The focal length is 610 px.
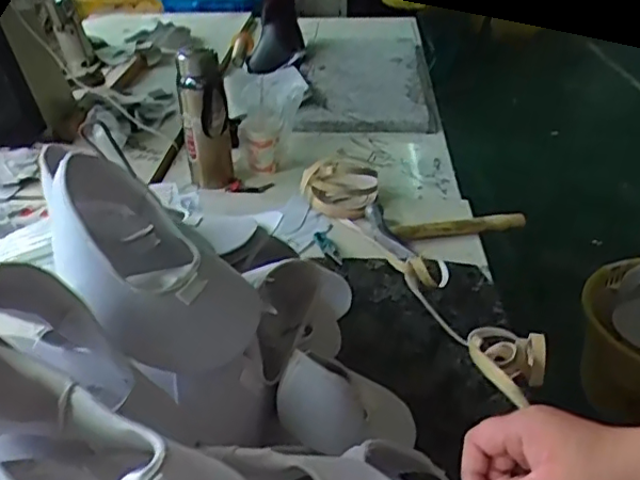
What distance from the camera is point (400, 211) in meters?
1.02

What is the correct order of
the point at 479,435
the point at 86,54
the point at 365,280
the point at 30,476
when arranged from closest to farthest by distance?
the point at 30,476 < the point at 479,435 < the point at 365,280 < the point at 86,54

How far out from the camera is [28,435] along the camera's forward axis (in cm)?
37.7

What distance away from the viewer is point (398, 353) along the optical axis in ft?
2.27

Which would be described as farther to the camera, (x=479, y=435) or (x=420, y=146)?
(x=420, y=146)

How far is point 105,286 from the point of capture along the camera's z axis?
0.44 metres

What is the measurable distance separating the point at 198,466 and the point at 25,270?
16.6cm

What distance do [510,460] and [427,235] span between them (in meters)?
0.50

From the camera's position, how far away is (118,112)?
115.3 centimetres

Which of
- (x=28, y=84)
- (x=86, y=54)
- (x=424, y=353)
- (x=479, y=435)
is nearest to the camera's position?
(x=479, y=435)

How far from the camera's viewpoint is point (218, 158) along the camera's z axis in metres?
1.03

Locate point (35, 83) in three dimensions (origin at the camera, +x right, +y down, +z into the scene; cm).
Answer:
(-52.0, -28.6, 112.3)

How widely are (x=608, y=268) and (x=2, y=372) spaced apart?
4.855ft

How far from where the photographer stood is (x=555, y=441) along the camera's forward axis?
38.1 centimetres

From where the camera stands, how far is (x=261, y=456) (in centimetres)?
40.5

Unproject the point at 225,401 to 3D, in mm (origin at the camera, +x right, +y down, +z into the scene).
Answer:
(-72, 123, 468)

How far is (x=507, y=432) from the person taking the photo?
0.40m

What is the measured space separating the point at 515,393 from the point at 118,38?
4.998 ft

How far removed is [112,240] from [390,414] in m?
0.31

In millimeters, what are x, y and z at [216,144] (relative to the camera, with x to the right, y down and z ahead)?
(-171, -157, 1010)

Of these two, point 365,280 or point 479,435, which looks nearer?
point 479,435

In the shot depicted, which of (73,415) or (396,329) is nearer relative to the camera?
(73,415)

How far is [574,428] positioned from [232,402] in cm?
24.3
